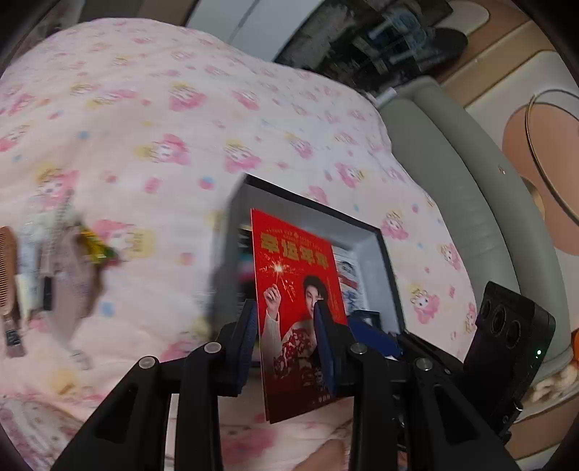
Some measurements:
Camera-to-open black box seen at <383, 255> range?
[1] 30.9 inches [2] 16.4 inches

2

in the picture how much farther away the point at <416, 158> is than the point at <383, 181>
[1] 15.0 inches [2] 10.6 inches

2

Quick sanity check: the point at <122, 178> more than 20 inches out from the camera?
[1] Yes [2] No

2

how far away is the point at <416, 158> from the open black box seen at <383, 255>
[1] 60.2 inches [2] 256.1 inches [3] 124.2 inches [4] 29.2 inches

4

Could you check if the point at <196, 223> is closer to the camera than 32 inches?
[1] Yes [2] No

1

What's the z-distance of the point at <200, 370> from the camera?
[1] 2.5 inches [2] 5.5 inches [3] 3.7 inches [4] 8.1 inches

1

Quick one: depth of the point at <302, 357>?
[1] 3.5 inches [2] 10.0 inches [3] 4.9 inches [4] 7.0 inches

3

